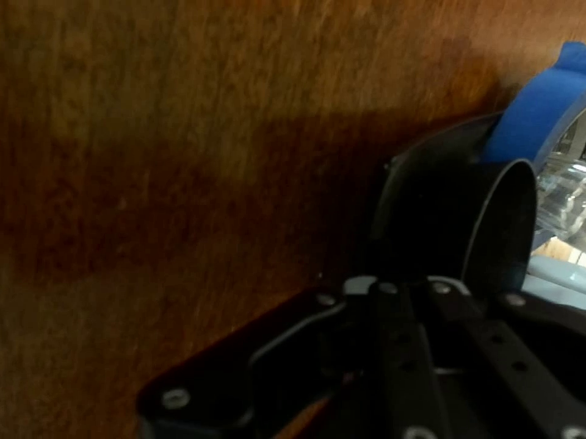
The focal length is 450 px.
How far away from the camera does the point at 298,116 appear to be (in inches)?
6.14

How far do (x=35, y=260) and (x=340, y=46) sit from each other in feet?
0.382

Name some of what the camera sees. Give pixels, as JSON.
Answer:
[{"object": "curved black tray", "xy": [441, 144]}]

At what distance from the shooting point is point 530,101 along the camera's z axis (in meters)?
0.195

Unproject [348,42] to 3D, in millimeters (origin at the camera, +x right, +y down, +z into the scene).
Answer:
(20, -63, 159)

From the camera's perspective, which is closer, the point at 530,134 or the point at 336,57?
the point at 336,57

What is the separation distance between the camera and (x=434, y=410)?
7.3 centimetres

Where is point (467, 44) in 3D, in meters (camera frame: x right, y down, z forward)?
(0.082, -0.083, 0.209)

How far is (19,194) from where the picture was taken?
0.107 meters

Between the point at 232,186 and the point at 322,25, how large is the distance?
6.2cm

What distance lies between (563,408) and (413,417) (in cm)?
2.5

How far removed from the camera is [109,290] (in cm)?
13.1

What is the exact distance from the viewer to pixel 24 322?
0.118m

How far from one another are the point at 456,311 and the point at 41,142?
0.359 ft

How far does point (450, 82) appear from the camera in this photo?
0.693 ft

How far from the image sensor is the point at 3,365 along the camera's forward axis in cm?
11.9

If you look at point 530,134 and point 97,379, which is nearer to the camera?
point 97,379

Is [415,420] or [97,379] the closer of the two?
[415,420]
